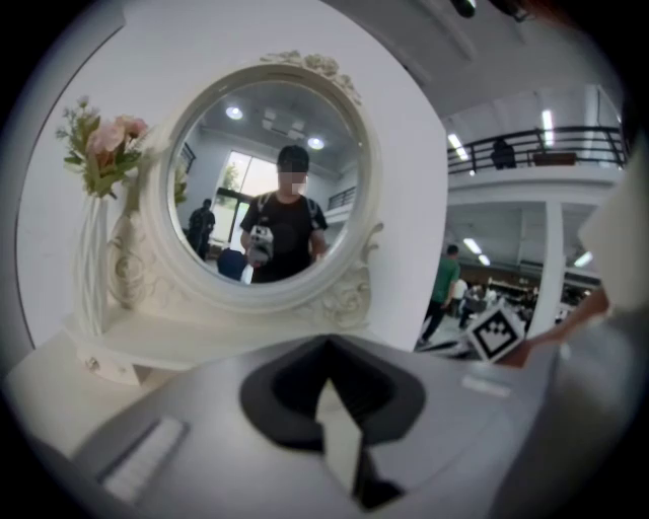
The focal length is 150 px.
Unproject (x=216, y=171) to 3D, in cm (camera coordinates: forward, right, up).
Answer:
(27.1, -24.3, 19.7)

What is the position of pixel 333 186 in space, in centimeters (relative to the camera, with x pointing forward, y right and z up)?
(36.9, 2.0, 18.9)

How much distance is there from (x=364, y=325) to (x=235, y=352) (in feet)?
1.158

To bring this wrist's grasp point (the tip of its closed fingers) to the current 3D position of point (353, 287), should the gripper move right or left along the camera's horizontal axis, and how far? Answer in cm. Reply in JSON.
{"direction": "right", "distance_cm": 6.6}

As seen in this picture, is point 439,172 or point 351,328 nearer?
point 351,328

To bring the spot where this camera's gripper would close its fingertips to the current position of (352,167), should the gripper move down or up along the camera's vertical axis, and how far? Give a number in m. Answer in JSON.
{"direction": "up", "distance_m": 0.303}

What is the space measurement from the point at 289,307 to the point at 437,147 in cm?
101.2

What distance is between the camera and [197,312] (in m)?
0.246

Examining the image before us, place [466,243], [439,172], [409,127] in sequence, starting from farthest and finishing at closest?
[466,243] > [439,172] > [409,127]

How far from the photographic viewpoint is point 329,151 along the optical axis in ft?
1.160

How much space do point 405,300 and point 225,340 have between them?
615 millimetres

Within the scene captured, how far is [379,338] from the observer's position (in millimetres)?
532

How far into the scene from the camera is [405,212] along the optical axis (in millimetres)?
506

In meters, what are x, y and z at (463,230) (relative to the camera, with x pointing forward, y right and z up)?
(2.801, 3.220, 0.675)

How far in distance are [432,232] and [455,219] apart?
298.2 centimetres

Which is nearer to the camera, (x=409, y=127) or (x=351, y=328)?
(x=351, y=328)

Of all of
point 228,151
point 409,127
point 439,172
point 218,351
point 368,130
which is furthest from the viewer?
point 439,172

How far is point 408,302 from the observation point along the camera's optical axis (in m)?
0.588

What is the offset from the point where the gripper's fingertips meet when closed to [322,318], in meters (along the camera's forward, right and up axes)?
(0.257, -0.014, -0.095)

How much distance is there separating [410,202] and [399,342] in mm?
601

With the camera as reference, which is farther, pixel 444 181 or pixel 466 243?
pixel 466 243

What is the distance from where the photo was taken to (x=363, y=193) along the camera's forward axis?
37.0cm

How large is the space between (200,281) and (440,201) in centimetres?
95.6

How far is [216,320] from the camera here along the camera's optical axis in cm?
26.6

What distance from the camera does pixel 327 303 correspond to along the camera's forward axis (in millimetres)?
365

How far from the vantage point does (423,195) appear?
1.803 feet

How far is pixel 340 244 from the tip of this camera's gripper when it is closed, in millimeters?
268
